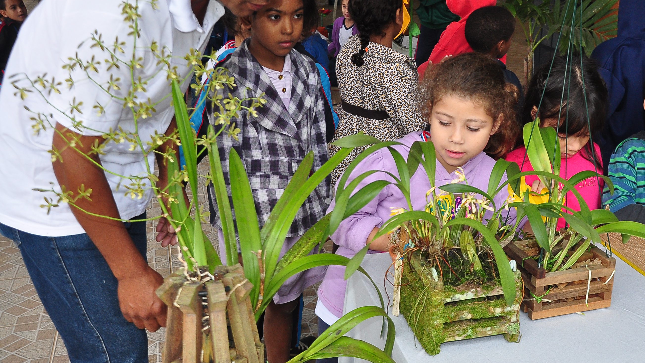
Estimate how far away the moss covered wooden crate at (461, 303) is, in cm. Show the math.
Endpoints: (400, 297), (523, 297)
Real size: about 20.5 cm
Size in pixels = 523 - 400 = 123 px
Focal length: about 570 px
Distance = focal length * real size / size in pixels = 570 * 20.5 / 123 = 95.0 cm
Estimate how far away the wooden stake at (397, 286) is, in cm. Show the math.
Endpoints: (398, 257), (396, 316)
Real size: about 10.7 cm
Size in pixels = sqrt((398 - 396)^2 + (316 - 257)^2) = 59 px
Distance = focal length * real size / size in pixels = 570 * 10.7 / 59 = 103.4 cm
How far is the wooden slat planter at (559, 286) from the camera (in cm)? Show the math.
Endpoints: (510, 258), (614, 258)
Real size: about 19.4 cm
Size in pixels = 614 - 510 = 104 px
Distance = focal length * real size / size in pixels = 570 * 19.4 / 104 = 106.3 cm
